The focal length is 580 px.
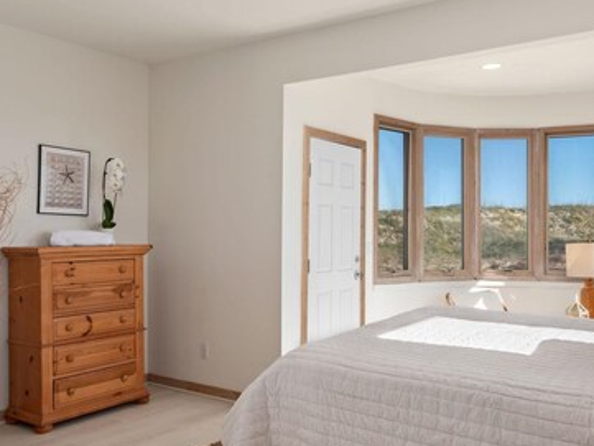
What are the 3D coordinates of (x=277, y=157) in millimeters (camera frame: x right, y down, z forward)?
(-136, -471, 4157)

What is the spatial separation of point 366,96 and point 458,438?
3.89 m

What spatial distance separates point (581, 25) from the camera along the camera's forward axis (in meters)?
2.93

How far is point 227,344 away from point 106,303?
3.07 feet

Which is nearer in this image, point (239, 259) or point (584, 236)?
point (239, 259)

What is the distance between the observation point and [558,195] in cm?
565

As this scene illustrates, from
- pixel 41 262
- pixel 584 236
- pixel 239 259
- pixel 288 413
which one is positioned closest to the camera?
pixel 288 413

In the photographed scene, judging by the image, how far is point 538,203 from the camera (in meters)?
5.69

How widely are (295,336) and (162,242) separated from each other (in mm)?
1432

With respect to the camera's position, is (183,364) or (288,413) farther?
(183,364)

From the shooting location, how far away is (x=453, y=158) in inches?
230

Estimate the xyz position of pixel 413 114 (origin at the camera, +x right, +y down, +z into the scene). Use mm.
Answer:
(1147, -1059, 5582)

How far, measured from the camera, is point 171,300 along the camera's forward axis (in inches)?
188

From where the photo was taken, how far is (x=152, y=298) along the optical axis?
4.92 m

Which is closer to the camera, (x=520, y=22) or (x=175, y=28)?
(x=520, y=22)

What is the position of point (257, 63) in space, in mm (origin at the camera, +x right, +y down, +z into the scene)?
(-285, -1175, 4279)

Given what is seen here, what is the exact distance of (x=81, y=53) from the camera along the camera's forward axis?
14.7ft

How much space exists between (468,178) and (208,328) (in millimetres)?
3051

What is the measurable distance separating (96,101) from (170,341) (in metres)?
1.99

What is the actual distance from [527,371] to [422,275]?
386 centimetres

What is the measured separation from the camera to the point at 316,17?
373cm

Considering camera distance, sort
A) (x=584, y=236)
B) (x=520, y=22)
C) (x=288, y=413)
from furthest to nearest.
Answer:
(x=584, y=236), (x=520, y=22), (x=288, y=413)

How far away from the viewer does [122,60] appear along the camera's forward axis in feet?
15.7
